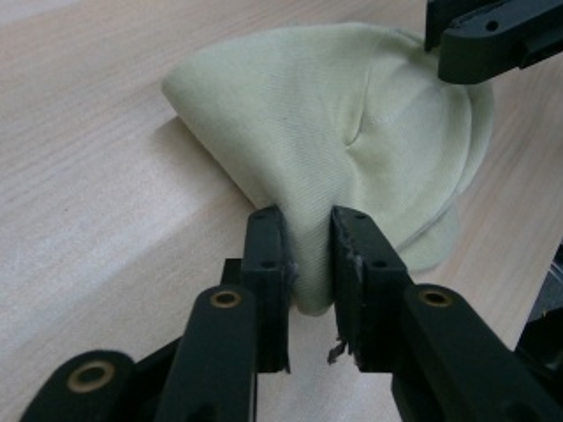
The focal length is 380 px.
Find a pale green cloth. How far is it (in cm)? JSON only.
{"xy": [319, 108], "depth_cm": 10.7}
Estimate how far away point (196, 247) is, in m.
0.110
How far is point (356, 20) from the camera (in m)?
0.180
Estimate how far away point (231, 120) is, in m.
0.092
